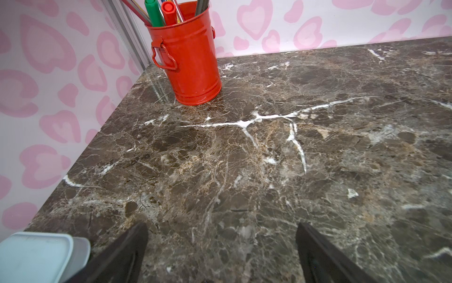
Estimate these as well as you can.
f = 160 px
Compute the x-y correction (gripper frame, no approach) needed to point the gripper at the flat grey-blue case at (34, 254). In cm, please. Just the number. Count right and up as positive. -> -16.9, -6.2
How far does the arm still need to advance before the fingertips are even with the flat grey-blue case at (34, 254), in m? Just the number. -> 0.021
